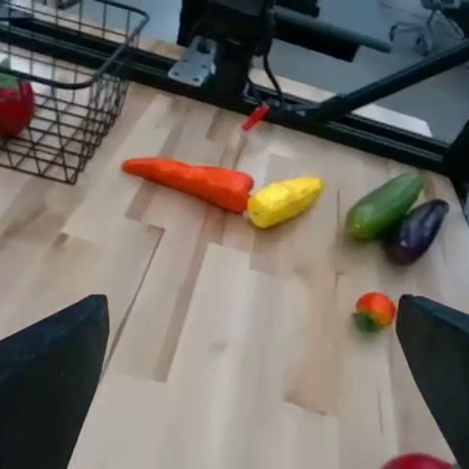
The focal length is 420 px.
Give a pixel on the green cucumber, and its distance along the optical axis in millimeters. Not visible? Then just say 'null'. -> (383, 206), 466 millimeters
Give the pixel coordinates of an orange carrot. Not visible? Then just say 'null'. -> (189, 180)
Find a purple eggplant. Give the pixel, then the depth in millimeters. Not visible? Then just say 'null'. -> (421, 227), 455 millimeters
How far from the camera would you say the small tomato seen at (373, 310) is in millimeters? Not visible? Then just say 'null'. -> 366 millimeters
